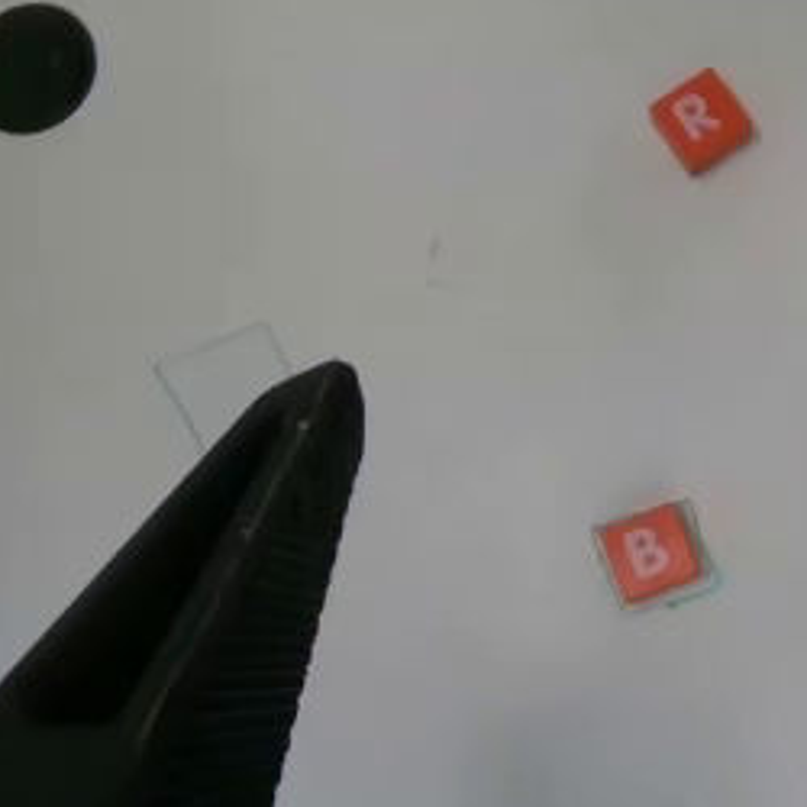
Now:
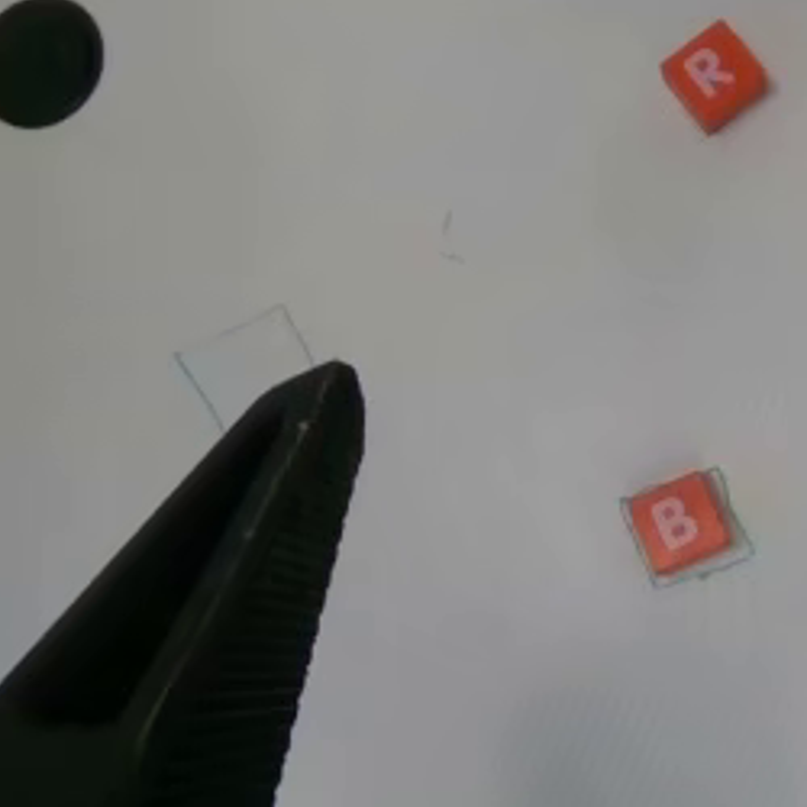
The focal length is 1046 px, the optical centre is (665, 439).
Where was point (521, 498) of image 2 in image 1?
[496, 523]
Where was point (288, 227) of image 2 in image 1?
[275, 246]
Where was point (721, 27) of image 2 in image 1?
[709, 74]
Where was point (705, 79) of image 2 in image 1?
[692, 123]
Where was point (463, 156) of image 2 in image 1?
[452, 185]
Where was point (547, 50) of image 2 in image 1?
[538, 86]
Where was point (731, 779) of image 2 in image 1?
[692, 806]
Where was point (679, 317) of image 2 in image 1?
[658, 352]
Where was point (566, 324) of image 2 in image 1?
[547, 353]
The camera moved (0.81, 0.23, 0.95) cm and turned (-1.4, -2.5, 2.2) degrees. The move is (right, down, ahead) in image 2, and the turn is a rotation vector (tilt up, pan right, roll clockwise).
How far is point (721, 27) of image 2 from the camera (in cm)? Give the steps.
In image 1: (709, 74)
Lens distortion: small
Without the rotation = (709, 74) rotated by (1.4, 2.5, -2.2) degrees = (741, 42)
Shift in x = 741 − 721 = 20 px
Pixels from centre = 741 − 665 = 76 px
Depth = (focal length × move right − pixels from centre × move ahead) / shift = (1046 × 0.81 − 76 × 0.95) / 20 = (847.26 − 72.2) / 20 = 775.06 / 20 = 38.8 cm
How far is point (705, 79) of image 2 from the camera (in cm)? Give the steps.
In image 1: (692, 123)
Lens distortion: small
Without the rotation = (692, 123) rotated by (1.4, 2.5, -2.2) degrees = (725, 93)
Shift in x = 725 − 705 = 20 px
Pixels from centre = 725 − 665 = 60 px
Depth = (focal length × move right − pixels from centre × move ahead) / shift = (1046 × 0.81 − 60 × 0.95) / 20 = (847.26 − 57) / 20 = 790.26 / 20 = 39.5 cm
